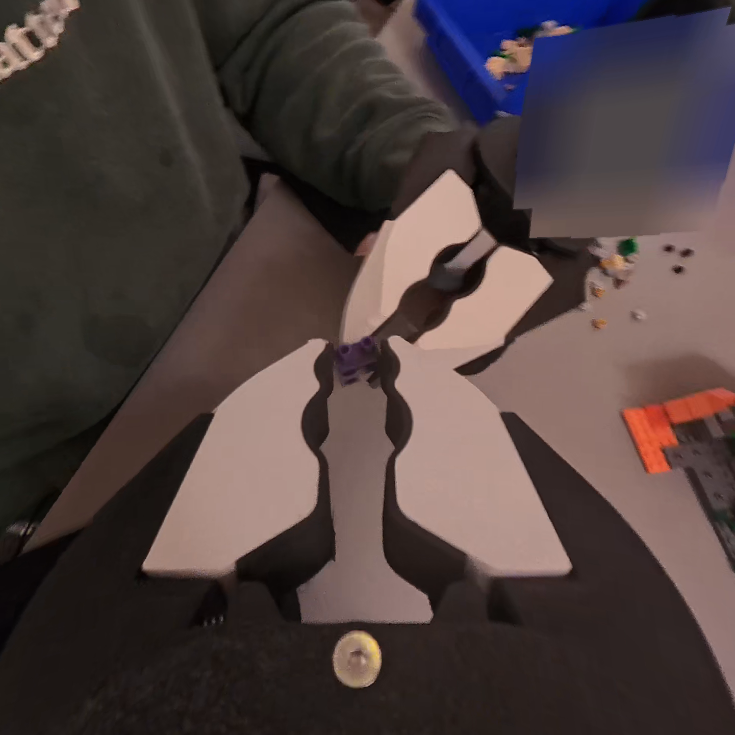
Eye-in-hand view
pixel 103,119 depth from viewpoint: 0.21 metres.
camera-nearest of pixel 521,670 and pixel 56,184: Pixel 521,670.
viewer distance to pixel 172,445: 0.08 metres.
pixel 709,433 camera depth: 0.31 metres.
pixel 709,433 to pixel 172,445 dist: 0.37 metres.
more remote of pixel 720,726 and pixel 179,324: Pixel 179,324.
